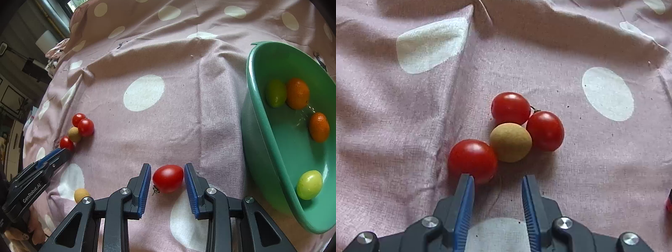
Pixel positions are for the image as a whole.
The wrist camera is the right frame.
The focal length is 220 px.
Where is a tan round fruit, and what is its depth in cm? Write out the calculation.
Position in the image: (511, 142)
Endpoints: (501, 123), (521, 159)
Apparent size = sqrt((521 - 501)**2 + (159 - 123)**2) = 41 px
Real size ~ 2.6 cm
Distance from the camera = focal length * real size / apparent size = 220 * 2.6 / 41 = 14.0 cm
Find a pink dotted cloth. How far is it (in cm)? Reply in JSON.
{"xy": [429, 45], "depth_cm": 16.6}
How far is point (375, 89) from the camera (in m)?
0.155
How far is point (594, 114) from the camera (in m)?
0.193
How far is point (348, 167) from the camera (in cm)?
12.6
